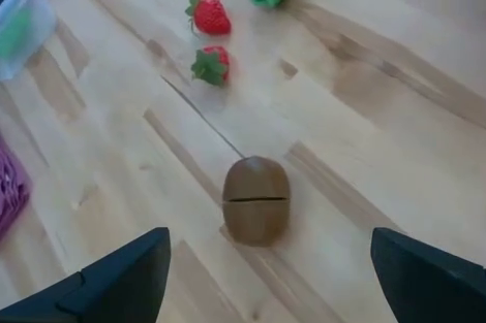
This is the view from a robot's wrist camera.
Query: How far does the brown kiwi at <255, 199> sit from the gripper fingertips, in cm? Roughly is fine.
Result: 12 centimeters
